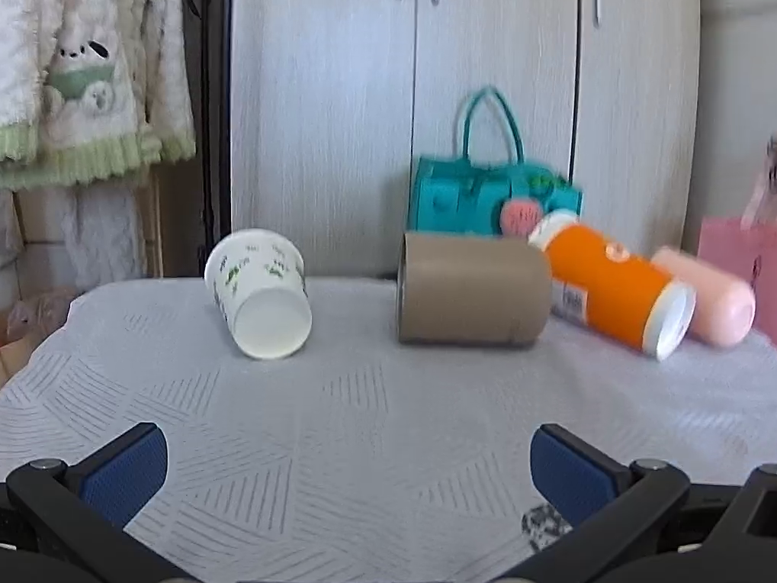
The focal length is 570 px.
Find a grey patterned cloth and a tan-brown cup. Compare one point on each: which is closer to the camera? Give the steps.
Grey patterned cloth: pixel (367, 456), depth: about 27.0 cm
Tan-brown cup: pixel (464, 291), depth: about 36.8 cm
Compare the depths: 27.0 < 36.8
Closer: grey patterned cloth
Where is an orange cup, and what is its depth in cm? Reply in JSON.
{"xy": [604, 288], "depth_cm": 39.9}
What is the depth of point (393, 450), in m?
0.275
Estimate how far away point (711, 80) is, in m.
1.053
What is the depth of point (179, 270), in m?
1.294
